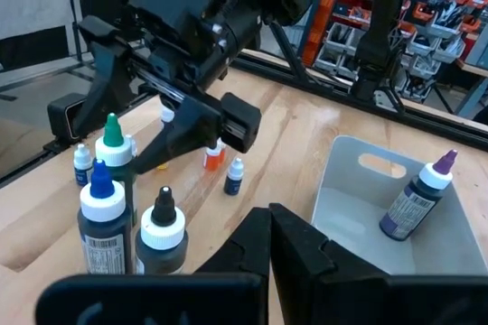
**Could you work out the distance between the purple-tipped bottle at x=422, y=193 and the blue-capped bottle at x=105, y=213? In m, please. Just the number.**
0.299

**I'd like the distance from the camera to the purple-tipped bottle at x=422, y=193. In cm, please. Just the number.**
30.3

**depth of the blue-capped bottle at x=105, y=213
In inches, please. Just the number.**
7.4

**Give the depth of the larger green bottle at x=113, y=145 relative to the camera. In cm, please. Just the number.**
22.9

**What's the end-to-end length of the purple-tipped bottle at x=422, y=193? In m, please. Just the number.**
0.117

